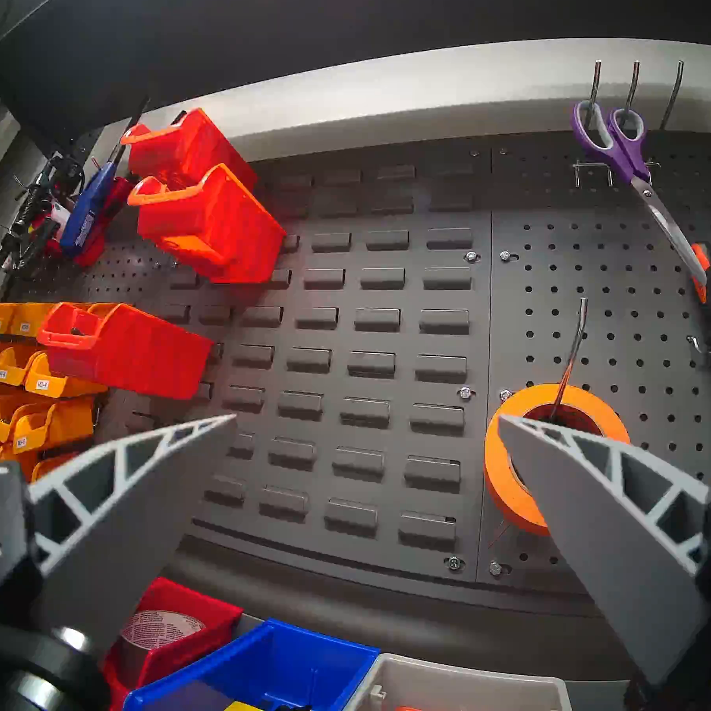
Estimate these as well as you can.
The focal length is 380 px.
<question>the red bin seen at <124, 349>, width
Use centimeters. Just the number.</question>
<answer>8</answer>
<question>In the real world, how long is the red bin seen at <124, 349>? Use centimeters. Just the number.</question>
<answer>18</answer>
<question>Range to the red bin seen at <124, 349>? Use centimeters. Just the number.</question>
<answer>34</answer>
<question>Depth reading at the orange tape roll seen at <582, 411>? Use centimeters. Just the number.</question>
<answer>30</answer>
<question>How far away does the pale grey bin seen at <397, 682> sit from the point where this was shot? Use centimeters. Just the number.</question>
<answer>26</answer>
